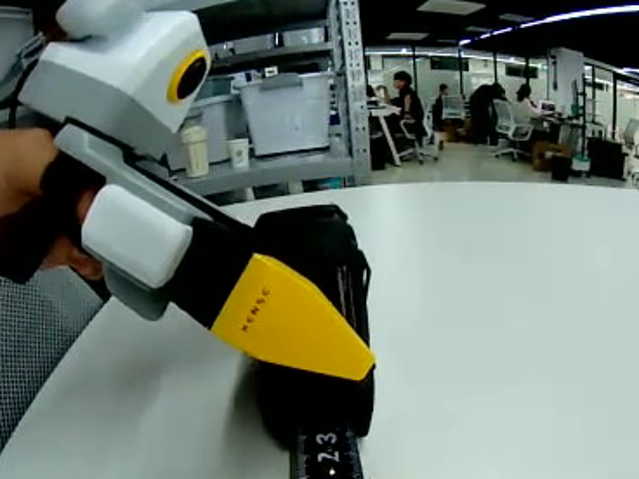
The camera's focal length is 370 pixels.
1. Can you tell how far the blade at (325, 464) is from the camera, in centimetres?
10.8cm
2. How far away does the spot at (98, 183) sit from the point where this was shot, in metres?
0.112m
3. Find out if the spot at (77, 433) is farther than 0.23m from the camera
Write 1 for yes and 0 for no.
0
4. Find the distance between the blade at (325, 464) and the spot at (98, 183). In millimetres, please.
127mm
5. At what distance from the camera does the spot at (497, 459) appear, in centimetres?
11.6cm
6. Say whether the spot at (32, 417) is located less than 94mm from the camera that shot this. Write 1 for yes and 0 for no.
0
